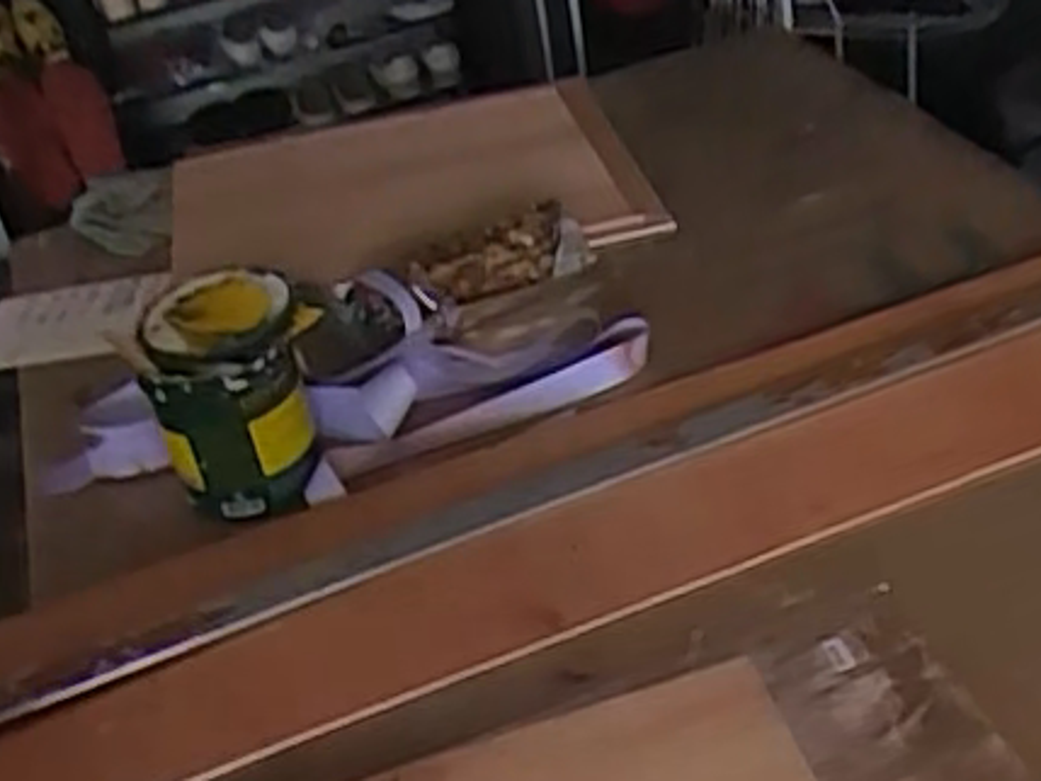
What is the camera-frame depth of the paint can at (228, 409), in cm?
99.2
